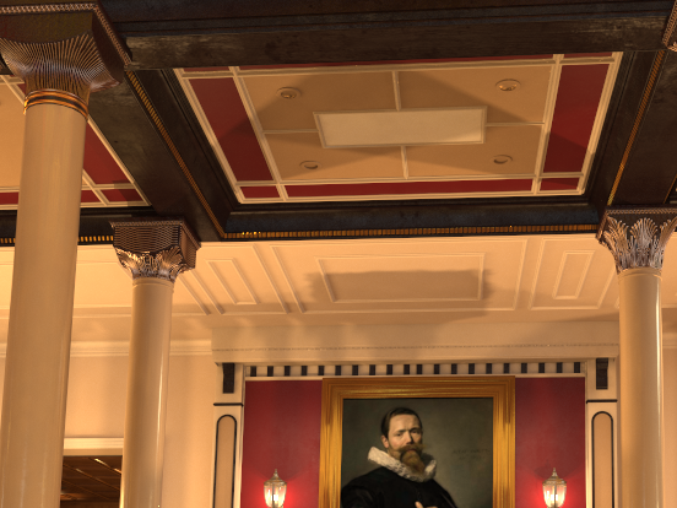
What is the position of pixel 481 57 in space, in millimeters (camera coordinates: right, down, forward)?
(885, -1208, 7090)

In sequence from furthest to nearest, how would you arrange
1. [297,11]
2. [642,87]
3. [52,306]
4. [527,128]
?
[527,128], [642,87], [297,11], [52,306]

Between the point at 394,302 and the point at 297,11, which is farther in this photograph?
the point at 394,302

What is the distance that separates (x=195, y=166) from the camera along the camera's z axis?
9055mm

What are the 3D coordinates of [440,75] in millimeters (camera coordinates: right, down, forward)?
(707, -1225, 7922)

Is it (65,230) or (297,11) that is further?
(297,11)

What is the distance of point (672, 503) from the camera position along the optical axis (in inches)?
523

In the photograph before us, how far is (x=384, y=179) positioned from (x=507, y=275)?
3.11 metres

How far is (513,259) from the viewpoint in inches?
458

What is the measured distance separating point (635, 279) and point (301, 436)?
240 inches

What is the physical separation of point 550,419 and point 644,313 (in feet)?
16.2

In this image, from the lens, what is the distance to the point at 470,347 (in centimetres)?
1371

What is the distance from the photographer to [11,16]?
665 cm

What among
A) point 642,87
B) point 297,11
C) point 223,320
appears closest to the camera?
point 297,11

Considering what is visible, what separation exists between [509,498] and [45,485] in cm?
856

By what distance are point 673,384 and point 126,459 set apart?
25.8ft

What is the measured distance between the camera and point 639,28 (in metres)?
6.75

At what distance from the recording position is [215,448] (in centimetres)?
1390

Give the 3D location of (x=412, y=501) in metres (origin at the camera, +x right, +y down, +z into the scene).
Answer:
(0.99, 3.15, 13.44)

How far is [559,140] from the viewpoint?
8.79m

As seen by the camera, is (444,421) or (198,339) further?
(198,339)

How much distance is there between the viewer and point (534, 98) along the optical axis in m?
8.19

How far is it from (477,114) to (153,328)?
3292mm
